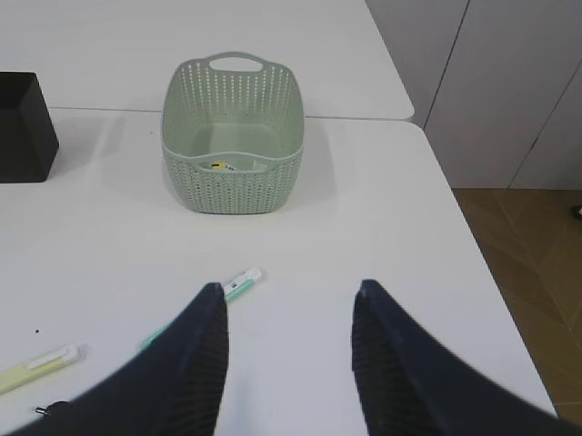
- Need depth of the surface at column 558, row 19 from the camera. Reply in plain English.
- In camera coordinates, the surface at column 558, row 19 has a depth of 120.7 centimeters.
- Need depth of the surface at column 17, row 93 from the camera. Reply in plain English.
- In camera coordinates, the surface at column 17, row 93 has a depth of 50.2 centimeters.
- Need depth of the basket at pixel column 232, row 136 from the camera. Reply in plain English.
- In camera coordinates, the basket at pixel column 232, row 136 has a depth of 61.4 centimeters.
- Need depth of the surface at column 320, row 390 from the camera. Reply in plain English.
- In camera coordinates, the surface at column 320, row 390 has a depth of 37.2 centimeters.
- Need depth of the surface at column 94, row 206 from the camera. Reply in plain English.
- In camera coordinates, the surface at column 94, row 206 has a depth of 50.0 centimeters.
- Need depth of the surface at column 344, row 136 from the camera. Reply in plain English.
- In camera coordinates, the surface at column 344, row 136 has a depth of 63.5 centimeters.
